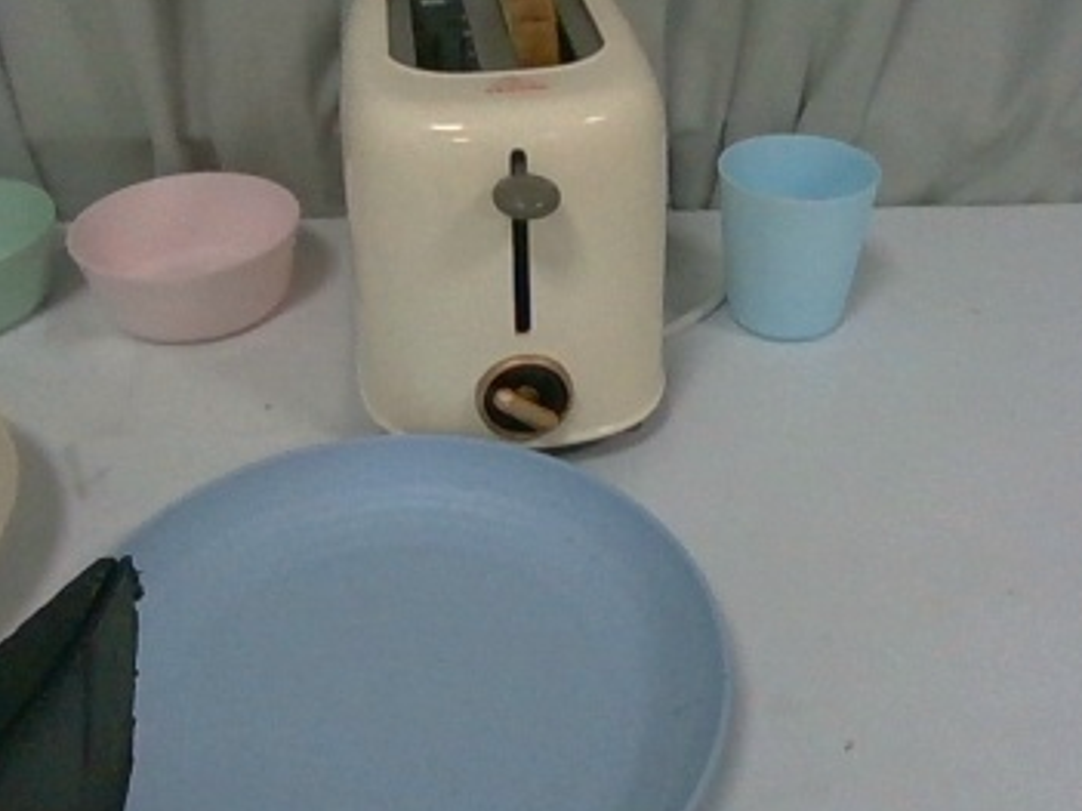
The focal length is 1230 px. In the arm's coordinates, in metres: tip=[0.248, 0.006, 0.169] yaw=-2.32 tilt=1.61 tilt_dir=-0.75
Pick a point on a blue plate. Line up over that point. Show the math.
Blue plate: at (399, 723)
Spot straight below the gripper: below the picture
Offset right in the picture ≈ -0.045 m
Offset up in the picture ≈ 0.212 m
Picture right, in the arm's axes = (cos(yaw), sin(yaw)) = (cos(-2.32), sin(-2.32)) = (-0.681, -0.732)
Picture up, in the arm's axes = (-sin(yaw), cos(yaw)) = (0.732, -0.681)
Move = offset right · picture right + offset up · picture up = -0.045 · (-0.681, -0.732) + 0.212 · (0.732, -0.681) = (0.186, -0.111) m
New position = tip + move = (0.248, 0.006) + (0.186, -0.111) = (0.434, -0.105) m
Length of the move = √(0.186² + (-0.111)²) = 0.217 m
Already lined up (within 0.02 m)? 0.217 ≥ 0.02, so no
